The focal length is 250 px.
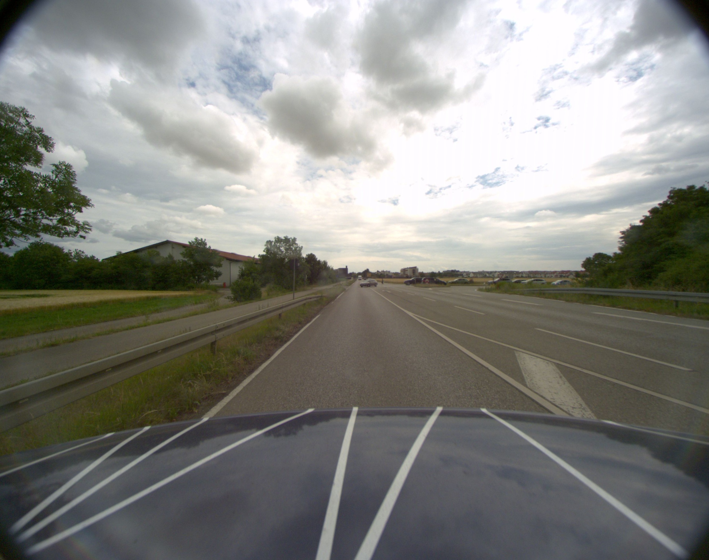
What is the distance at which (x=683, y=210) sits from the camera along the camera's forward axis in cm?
1980

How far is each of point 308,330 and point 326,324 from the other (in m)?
1.03

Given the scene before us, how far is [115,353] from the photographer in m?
6.52

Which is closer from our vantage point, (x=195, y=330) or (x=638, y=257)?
(x=195, y=330)

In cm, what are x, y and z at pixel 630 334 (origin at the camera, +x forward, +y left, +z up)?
(652, -720, -134)

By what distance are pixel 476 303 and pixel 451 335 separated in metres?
8.69

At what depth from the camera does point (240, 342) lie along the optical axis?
19.3 feet

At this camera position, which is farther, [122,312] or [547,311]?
[122,312]

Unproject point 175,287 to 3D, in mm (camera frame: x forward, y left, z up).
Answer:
(37761, 27311, -725)

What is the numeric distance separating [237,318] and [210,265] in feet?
123

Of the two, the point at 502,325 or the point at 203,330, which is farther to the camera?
the point at 203,330

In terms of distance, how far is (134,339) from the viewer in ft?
26.7

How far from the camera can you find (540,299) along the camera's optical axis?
15.9 meters

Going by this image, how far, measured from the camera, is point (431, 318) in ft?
32.7

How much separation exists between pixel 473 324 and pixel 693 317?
7.05 m

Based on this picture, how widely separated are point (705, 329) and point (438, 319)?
698 centimetres

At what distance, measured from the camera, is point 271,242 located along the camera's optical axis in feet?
126

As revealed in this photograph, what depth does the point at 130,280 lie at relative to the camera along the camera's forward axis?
40.0 metres

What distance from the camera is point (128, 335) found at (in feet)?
28.6

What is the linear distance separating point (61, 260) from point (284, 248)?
3741cm

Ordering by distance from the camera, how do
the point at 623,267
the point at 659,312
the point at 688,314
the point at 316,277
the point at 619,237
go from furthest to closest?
the point at 316,277
the point at 619,237
the point at 623,267
the point at 659,312
the point at 688,314

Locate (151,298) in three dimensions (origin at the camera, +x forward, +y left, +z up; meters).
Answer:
(25.37, 20.88, -1.58)

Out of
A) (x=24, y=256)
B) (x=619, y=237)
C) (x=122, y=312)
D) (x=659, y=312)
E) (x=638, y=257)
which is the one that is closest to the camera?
(x=24, y=256)
